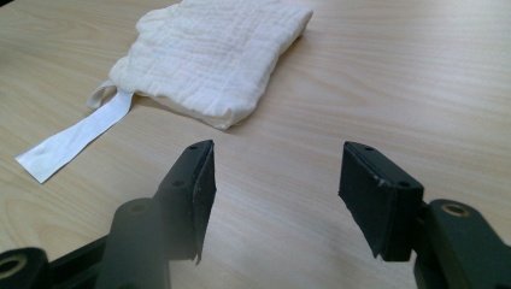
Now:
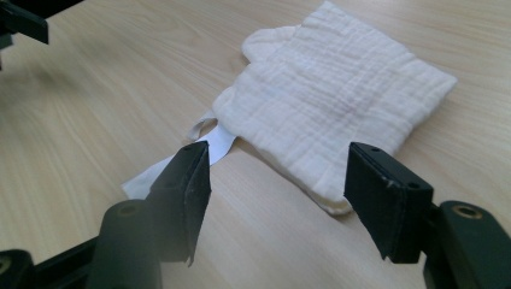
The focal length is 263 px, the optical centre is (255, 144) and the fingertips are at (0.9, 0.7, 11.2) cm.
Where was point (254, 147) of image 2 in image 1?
[151, 97]
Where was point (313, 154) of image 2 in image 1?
[205, 89]
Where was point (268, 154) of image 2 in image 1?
[163, 99]
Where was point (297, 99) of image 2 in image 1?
[186, 51]
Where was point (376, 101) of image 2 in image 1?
[250, 36]
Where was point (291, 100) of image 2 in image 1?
[180, 53]
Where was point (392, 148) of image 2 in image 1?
[264, 64]
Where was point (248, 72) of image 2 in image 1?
[140, 41]
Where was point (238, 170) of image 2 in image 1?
[139, 121]
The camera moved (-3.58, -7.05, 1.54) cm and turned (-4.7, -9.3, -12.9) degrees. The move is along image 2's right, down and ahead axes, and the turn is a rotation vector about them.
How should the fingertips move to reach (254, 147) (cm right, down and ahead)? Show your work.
In image 1: (151, 97)
Lens distortion: small
Without the rotation = (151, 97) rotated by (4.7, 9.3, 12.9) degrees = (211, 60)
Shift in y = 60 - 147 = -87 px
Pixels from centre = 60 - 144 = -84 px
Depth = (focal length × move down - pixels from centre × move ahead) / shift = (263 × (-7.05) - (-84) × 1.54) / (-87) = (-1854.15 - (-129.36)) / (-87) = -1724.79 / (-87) = 19.8 cm
Right of the camera = (x - centre x) × depth / focal length = (254 - 255) × 19.8 / 263 = -0.1 cm
Down from the camera = (y - centre y) × depth / focal length = (147 - 144) × 19.8 / 263 = 0.2 cm
Offset = (right, down, depth) - fingertips = (-0.1, 0.2, 19.8) - (0.9, 0.7, 11.2) = (-1.0, -0.5, 8.6) cm
Would closing now pinch that exact spot? no
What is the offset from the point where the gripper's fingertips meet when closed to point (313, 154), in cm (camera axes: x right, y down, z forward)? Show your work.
In image 1: (205, 89)
Lens distortion: small
Without the rotation = (205, 89) rotated by (4.7, 9.3, 12.9) degrees = (263, 62)
Shift in y = 62 - 154 = -92 px
Pixels from centre = 62 - 144 = -82 px
Depth = (focal length × move down - pixels from centre × move ahead) / shift = (263 × (-7.05) - (-82) × 1.54) / (-92) = (-1854.15 - (-126.28)) / (-92) = -1727.87 / (-92) = 18.8 cm
Right of the camera = (x - centre x) × depth / focal length = (313 - 255) × 18.8 / 263 = 4.1 cm
Down from the camera = (y - centre y) × depth / focal length = (154 - 144) × 18.8 / 263 = 0.7 cm
Offset = (right, down, depth) - fingertips = (4.1, 0.7, 18.8) - (0.9, 0.7, 11.2) = (3.2, 0.0, 7.6) cm
Would closing now pinch that exact spot? no
